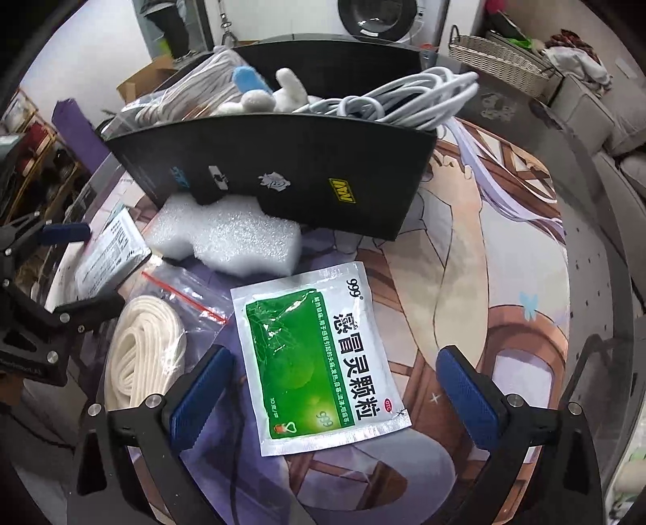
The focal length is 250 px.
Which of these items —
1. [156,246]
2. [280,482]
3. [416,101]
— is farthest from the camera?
[156,246]

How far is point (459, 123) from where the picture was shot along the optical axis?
0.182m

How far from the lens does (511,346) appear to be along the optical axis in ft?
0.371

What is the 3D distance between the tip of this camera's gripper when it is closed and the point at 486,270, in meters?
0.099

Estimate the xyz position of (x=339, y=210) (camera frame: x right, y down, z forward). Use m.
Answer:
(0.002, -0.034, 0.118)

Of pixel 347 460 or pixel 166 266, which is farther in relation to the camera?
pixel 166 266

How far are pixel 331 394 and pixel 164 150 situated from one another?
14.5 centimetres

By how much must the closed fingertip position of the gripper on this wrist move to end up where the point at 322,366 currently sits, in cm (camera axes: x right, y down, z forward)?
(-0.7, 0.2, -2.2)

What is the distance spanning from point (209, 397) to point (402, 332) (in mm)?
93

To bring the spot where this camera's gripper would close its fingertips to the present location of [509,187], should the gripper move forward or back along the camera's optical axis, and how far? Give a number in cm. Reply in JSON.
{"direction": "forward", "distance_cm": 2.6}

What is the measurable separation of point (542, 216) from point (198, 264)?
0.257m

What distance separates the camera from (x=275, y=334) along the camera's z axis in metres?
0.113

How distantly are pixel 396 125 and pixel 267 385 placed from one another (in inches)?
4.61

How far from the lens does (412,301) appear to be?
123 millimetres

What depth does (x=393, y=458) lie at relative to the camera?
0.095m

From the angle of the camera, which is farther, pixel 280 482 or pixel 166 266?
pixel 166 266

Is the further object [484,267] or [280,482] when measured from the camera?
[484,267]

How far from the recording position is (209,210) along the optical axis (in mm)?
118

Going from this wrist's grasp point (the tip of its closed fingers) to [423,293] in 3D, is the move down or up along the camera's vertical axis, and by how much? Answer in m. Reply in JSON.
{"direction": "up", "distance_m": 0.030}

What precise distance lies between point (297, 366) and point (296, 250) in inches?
2.11

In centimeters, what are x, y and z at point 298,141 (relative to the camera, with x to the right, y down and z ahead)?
(-1.4, -5.2, 8.2)

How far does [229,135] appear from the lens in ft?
0.269

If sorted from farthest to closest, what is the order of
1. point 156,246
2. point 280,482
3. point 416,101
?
point 156,246
point 280,482
point 416,101

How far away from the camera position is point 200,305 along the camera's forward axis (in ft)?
0.396

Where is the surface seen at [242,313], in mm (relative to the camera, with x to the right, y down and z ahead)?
(-46, 17, 117)

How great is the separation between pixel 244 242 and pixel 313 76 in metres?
0.132

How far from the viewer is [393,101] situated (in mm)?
84
